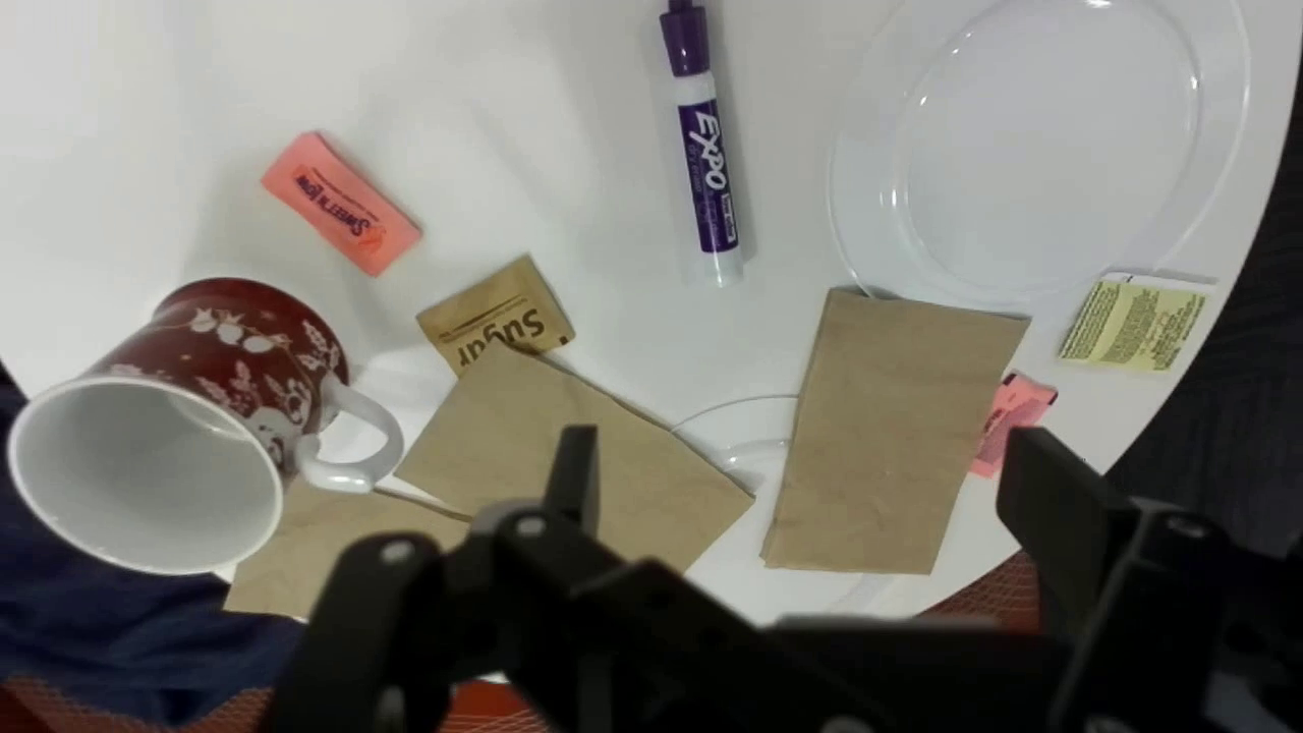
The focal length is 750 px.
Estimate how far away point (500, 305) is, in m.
0.35
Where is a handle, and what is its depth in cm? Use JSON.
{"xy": [341, 476], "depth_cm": 29.4}
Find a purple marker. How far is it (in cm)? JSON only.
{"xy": [707, 174], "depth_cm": 31.0}
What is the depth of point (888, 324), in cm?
36.8
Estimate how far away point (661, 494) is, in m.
0.40
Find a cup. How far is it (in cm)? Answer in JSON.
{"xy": [160, 449], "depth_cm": 33.2}
